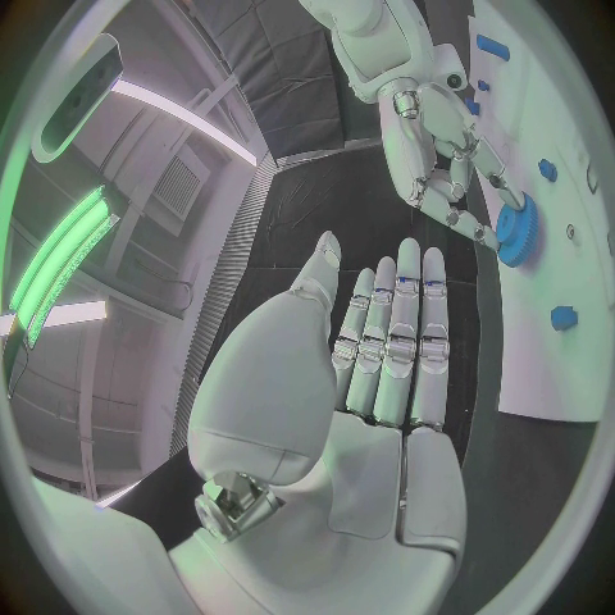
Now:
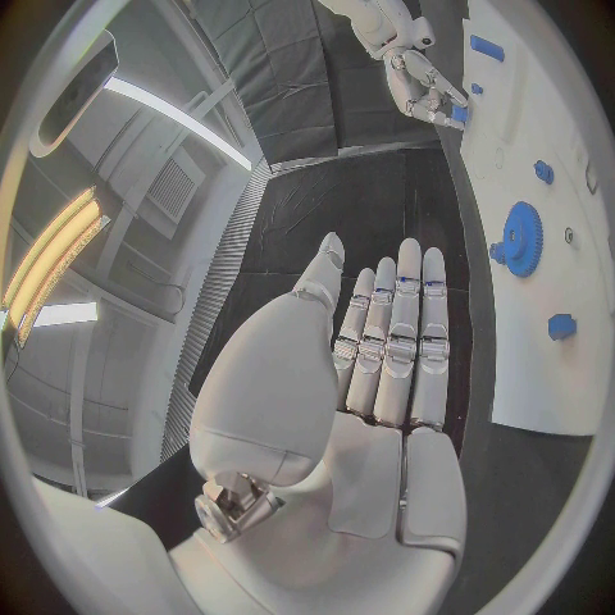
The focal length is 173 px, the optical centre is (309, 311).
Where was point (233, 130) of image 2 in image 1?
[237, 125]
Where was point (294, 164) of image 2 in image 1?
[300, 158]
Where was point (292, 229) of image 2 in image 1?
[299, 224]
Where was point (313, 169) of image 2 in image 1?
[319, 163]
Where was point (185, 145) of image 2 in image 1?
[189, 142]
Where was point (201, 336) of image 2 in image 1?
[210, 331]
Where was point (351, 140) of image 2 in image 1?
[357, 132]
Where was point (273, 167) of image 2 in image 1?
[278, 161]
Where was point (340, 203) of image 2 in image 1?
[346, 196]
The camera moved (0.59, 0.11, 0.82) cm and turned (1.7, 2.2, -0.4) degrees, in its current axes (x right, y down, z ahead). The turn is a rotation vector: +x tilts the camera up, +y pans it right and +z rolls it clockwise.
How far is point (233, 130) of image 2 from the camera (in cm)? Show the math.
In image 1: (237, 125)
Lens distortion: too large to triangulate
Depth ≈ 197.0 cm
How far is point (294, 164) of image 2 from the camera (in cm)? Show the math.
In image 1: (300, 158)
Lens distortion: too large to triangulate
Depth ≈ 130.3 cm
